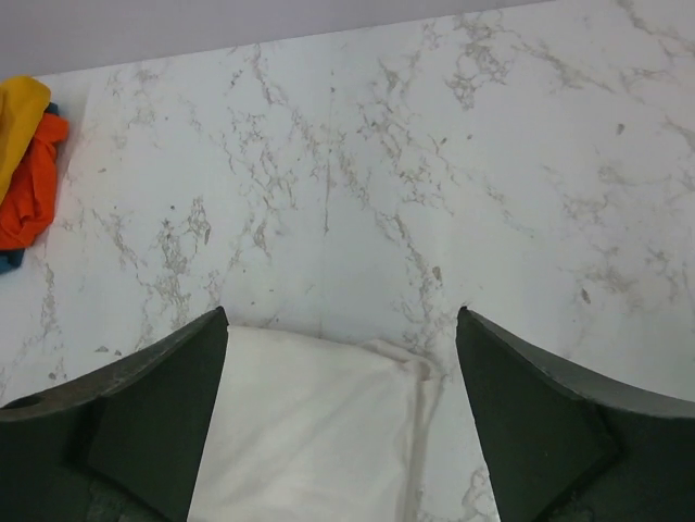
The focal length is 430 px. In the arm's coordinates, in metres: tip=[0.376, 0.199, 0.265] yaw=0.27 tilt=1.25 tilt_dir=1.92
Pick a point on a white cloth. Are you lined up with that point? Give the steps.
White cloth: at (319, 424)
Spot straight below the gripper: (398, 381)
Error right in the picture ~ -0.069 m
Error up in the picture ~ -0.032 m
Picture right, in the arm's axes = (cos(yaw), sin(yaw)) = (cos(0.27), sin(0.27)) = (0.964, 0.267)
Picture up, in the arm's axes = (-sin(yaw), cos(yaw)) = (-0.267, 0.964)
Move = error right * picture right + error up * picture up = -0.069 * (0.964, 0.267) + (-0.032) * (-0.267, 0.964) = (-0.058, -0.049) m
Target = tip + move = (0.376, 0.199) + (-0.058, -0.049) = (0.318, 0.150) m
Distance to move = sqrt((-0.058)**2 + (-0.049)**2) = 0.076 m
Lined up (within 0.02 m)? 0.076 >= 0.02, so no
